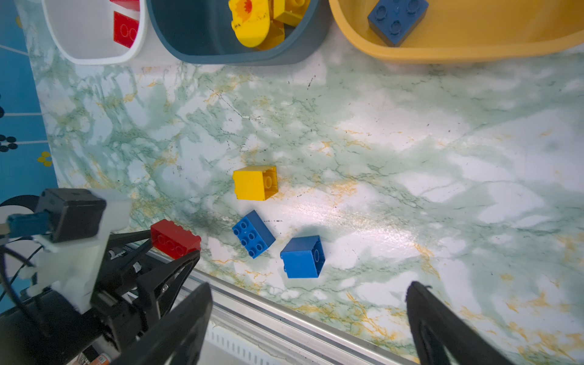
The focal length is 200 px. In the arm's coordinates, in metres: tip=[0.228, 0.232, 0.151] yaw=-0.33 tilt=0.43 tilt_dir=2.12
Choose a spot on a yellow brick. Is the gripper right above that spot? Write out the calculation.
Yellow brick: at (256, 179)
Going straight down, the gripper lands at: (348, 201)
Error right in the image ≈ -0.096 m
Error up in the image ≈ 0.024 m
Image right, in the arm's axes = (cos(yaw), sin(yaw)) = (cos(-0.33), sin(-0.33)) = (0.946, -0.324)
Image up, in the arm's axes = (-sin(yaw), cos(yaw)) = (0.324, 0.946)
Move = error right × image right + error up × image up = -0.096 × (0.946, -0.324) + 0.024 × (0.324, 0.946) = (-0.083, 0.054) m
New position = tip + move = (0.228, 0.232) + (-0.083, 0.054) = (0.145, 0.286) m
Length of the move = √((-0.083)² + 0.054²) = 0.099 m
Lined up (within 0.02 m)? 0.099 ≥ 0.02, so no
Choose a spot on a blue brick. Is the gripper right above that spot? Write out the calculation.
Blue brick: at (252, 232)
Going straight down, the gripper lands at: (348, 201)
Error right in the image ≈ -0.114 m
Error up in the image ≈ -0.043 m
Image right, in the arm's axes = (cos(yaw), sin(yaw)) = (cos(-0.33), sin(-0.33)) = (0.946, -0.324)
Image up, in the arm's axes = (-sin(yaw), cos(yaw)) = (0.324, 0.946)
Move = error right × image right + error up × image up = -0.114 × (0.946, -0.324) + (-0.043) × (0.324, 0.946) = (-0.122, -0.004) m
New position = tip + move = (0.228, 0.232) + (-0.122, -0.004) = (0.106, 0.228) m
Length of the move = √((-0.122)² + (-0.004)²) = 0.122 m
Lined up (within 0.02 m)? 0.122 ≥ 0.02, so no
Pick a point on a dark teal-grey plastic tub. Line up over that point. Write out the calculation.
Dark teal-grey plastic tub: at (191, 24)
Going straight down, the gripper lands at: (348, 201)
Error right in the image ≈ -0.162 m
Error up in the image ≈ 0.174 m
Image right, in the arm's axes = (cos(yaw), sin(yaw)) = (cos(-0.33), sin(-0.33)) = (0.946, -0.324)
Image up, in the arm's axes = (-sin(yaw), cos(yaw)) = (0.324, 0.946)
Move = error right × image right + error up × image up = -0.162 × (0.946, -0.324) + 0.174 × (0.324, 0.946) = (-0.097, 0.217) m
New position = tip + move = (0.228, 0.232) + (-0.097, 0.217) = (0.131, 0.449) m
Length of the move = √((-0.097)² + 0.217²) = 0.238 m
Already lined up (within 0.02 m)? 0.238 ≥ 0.02, so no
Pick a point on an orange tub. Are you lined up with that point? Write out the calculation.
Orange tub: at (467, 31)
Going straight down, the gripper lands at: (348, 201)
Error right in the image ≈ 0.088 m
Error up in the image ≈ 0.143 m
Image right, in the arm's axes = (cos(yaw), sin(yaw)) = (cos(-0.33), sin(-0.33)) = (0.946, -0.324)
Image up, in the arm's axes = (-sin(yaw), cos(yaw)) = (0.324, 0.946)
Move = error right × image right + error up × image up = 0.088 × (0.946, -0.324) + 0.143 × (0.324, 0.946) = (0.130, 0.107) m
New position = tip + move = (0.228, 0.232) + (0.130, 0.107) = (0.358, 0.339) m
Length of the move = √(0.130² + 0.107²) = 0.168 m
Lined up (within 0.02 m)? 0.168 ≥ 0.02, so no
